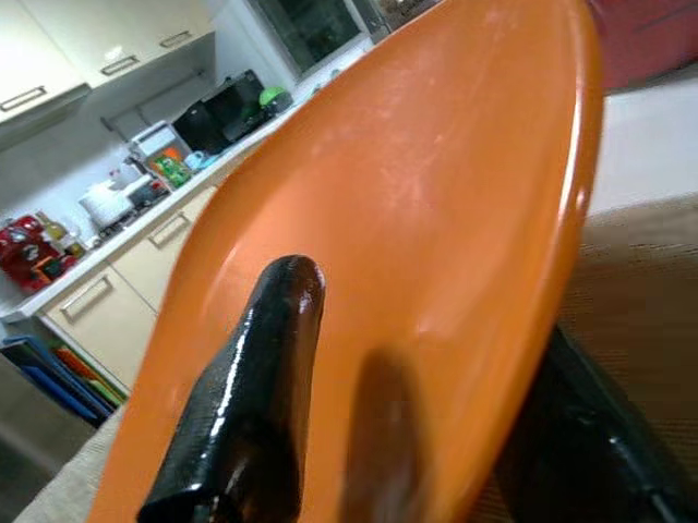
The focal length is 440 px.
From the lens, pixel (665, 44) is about 20.1 cm away.
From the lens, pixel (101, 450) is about 21.8 cm away.
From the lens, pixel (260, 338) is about 6.8 cm away.
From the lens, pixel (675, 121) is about 17.5 cm away.
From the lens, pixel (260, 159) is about 23.9 cm away.
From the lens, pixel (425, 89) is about 14.9 cm away.
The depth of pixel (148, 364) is 22.5 cm.
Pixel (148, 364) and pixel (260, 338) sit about 18.6 cm from each other.
